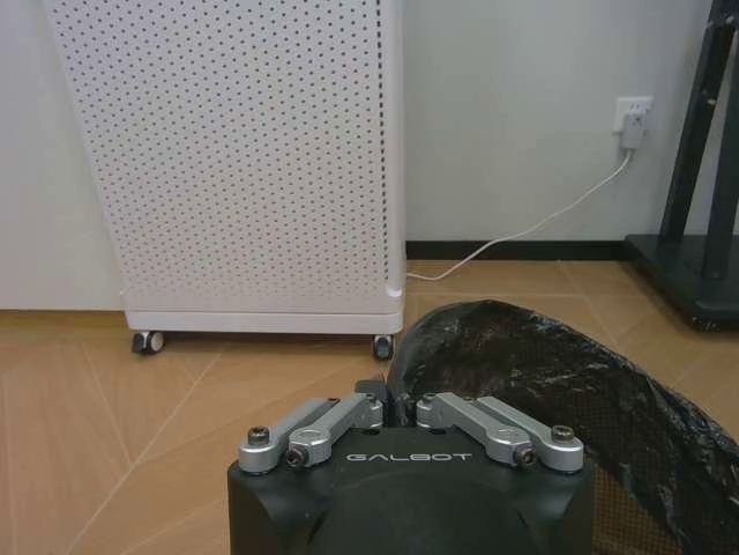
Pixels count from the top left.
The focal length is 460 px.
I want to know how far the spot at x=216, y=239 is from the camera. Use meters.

0.808 meters.

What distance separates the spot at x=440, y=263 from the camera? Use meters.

1.320 meters.

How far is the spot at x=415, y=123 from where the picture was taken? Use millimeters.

1200 millimeters.

